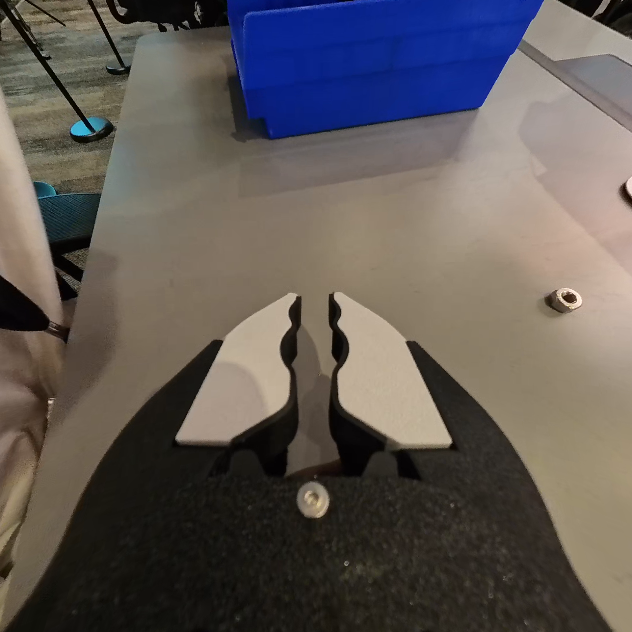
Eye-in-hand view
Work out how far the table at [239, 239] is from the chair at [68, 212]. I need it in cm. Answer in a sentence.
The 3D distance between the table at [239, 239] and the chair at [68, 212] comes to 23.4 centimetres.
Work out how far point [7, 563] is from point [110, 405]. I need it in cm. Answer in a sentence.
The 3D distance between point [7, 563] and point [110, 405] comes to 9.2 centimetres.
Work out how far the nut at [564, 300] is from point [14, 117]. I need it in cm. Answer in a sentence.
The 3D distance between the nut at [564, 300] and point [14, 117] comes to 303.1 centimetres.
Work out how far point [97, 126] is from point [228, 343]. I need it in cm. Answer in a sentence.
The 3D distance between point [97, 126] and point [228, 343] comes to 236.1 centimetres.
